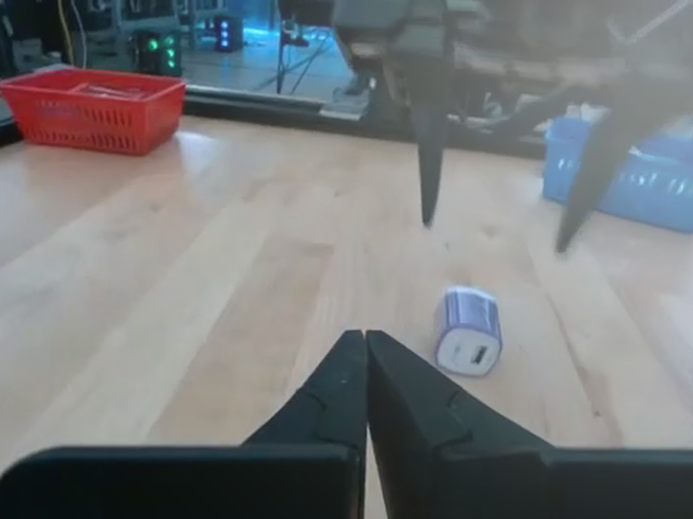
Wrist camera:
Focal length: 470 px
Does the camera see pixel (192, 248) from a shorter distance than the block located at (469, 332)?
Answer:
No.
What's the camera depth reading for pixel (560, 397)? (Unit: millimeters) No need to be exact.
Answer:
About 228 mm.
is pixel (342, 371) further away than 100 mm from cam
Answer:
No.
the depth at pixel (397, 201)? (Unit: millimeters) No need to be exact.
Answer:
About 417 mm.
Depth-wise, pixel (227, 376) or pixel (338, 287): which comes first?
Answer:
Pixel (227, 376).
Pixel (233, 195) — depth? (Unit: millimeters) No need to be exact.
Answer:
About 392 mm.
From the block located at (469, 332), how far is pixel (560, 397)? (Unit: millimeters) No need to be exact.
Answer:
About 55 mm.
